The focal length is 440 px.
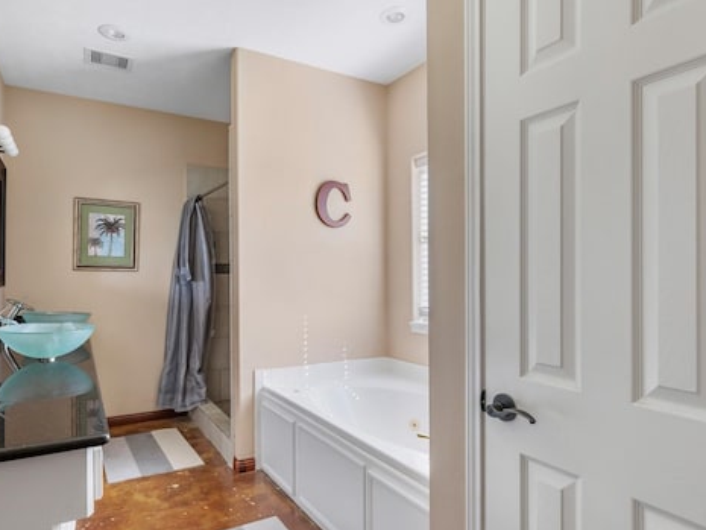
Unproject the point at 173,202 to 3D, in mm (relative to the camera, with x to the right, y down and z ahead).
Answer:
(-1568, -540, 3760)

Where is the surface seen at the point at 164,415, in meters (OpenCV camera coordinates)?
(-1.61, 1.28, 3.64)

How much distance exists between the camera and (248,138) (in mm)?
2732

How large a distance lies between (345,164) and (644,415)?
252cm

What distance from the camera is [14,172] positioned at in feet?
10.2

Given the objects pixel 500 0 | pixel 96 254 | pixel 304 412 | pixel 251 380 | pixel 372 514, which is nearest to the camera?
pixel 500 0

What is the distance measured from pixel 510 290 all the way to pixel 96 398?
121 centimetres

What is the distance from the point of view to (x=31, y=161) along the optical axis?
3176 mm

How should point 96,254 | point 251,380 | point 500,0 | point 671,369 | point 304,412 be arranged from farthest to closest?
point 96,254 > point 251,380 > point 304,412 > point 500,0 > point 671,369

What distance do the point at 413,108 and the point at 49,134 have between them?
2739 millimetres

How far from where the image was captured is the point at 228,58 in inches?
113

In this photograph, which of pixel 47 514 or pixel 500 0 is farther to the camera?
pixel 500 0

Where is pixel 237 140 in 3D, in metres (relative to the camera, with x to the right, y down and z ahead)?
(-0.72, -0.77, 2.71)

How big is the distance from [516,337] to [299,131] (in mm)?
2222

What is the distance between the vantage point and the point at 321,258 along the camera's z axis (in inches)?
118

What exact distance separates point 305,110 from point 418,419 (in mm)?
2113

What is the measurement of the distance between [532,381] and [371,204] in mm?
2267

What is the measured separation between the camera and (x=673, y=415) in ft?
2.85

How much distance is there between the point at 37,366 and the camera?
166 cm

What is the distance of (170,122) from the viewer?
3761 mm

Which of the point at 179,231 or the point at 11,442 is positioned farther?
the point at 179,231

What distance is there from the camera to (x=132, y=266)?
357cm
